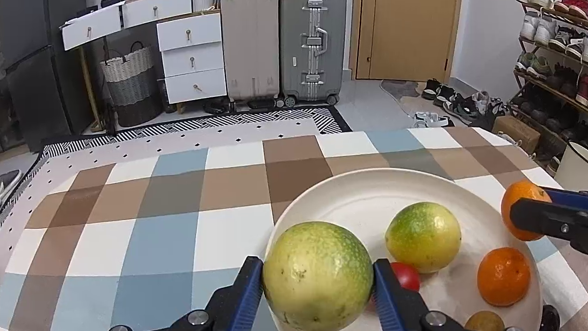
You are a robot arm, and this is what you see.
| estimated 3D distance, the red tomato seen at (406,274) to the yellow-green fruit seen at (318,268) | 3.2 in |
| gripper opening for the yellow-green fruit seen at (318,268) | 1.7 in |
| nearest pick (the red tomato, the yellow-green fruit seen at (318,268)) | the yellow-green fruit |
